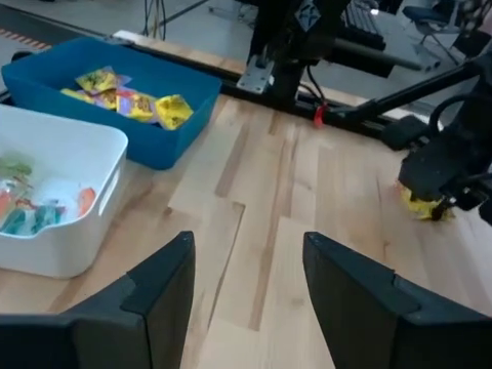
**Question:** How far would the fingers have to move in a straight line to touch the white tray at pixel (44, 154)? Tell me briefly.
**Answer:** Roughly 32.8 cm.

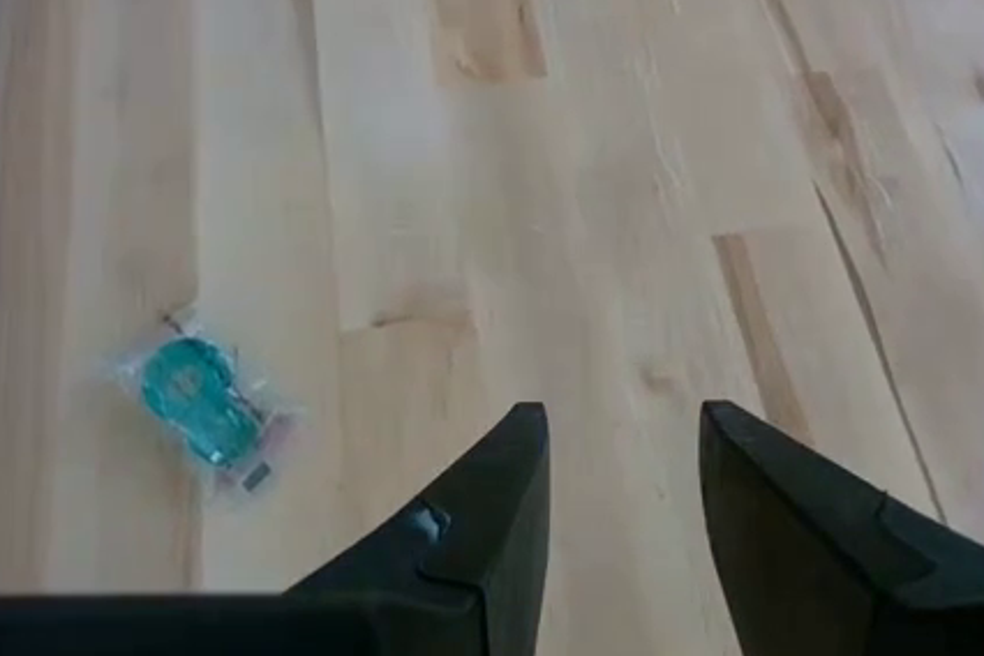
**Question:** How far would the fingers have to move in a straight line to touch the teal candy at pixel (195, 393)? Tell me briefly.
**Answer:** Roughly 17.1 cm.

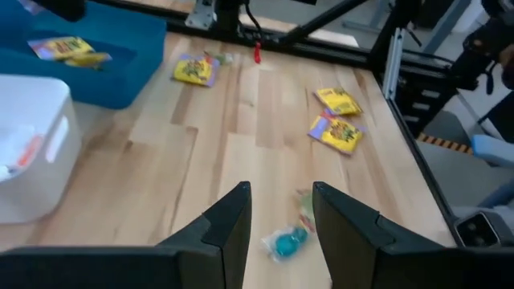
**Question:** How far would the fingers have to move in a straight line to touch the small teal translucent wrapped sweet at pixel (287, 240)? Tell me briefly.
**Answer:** Roughly 19.9 cm.

